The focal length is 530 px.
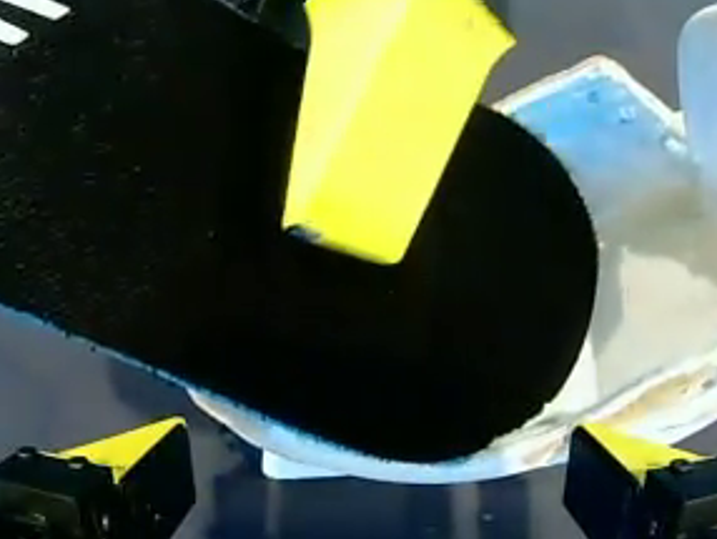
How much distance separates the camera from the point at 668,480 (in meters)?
0.076

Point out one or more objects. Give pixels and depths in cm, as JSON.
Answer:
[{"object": "taken-out insole", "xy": [124, 149], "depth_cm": 5.8}]

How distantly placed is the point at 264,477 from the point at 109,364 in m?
0.085

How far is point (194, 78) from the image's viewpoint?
64 millimetres

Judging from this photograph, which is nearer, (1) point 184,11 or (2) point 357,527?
(1) point 184,11

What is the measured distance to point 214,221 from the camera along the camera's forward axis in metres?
0.065

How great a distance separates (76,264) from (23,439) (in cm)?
21.2

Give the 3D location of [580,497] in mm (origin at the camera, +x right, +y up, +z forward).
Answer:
(52, -56, 110)

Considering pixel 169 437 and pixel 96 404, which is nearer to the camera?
pixel 169 437

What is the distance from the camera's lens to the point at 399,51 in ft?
0.211

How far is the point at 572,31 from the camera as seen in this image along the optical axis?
262mm

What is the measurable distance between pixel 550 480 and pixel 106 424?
190mm

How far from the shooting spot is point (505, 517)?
19.2cm

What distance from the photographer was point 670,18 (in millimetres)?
266

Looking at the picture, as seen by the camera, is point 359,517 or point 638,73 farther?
point 638,73

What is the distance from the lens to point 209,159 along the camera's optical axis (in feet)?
0.214

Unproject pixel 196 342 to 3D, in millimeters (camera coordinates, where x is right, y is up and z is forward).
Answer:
(-20, -9, 64)
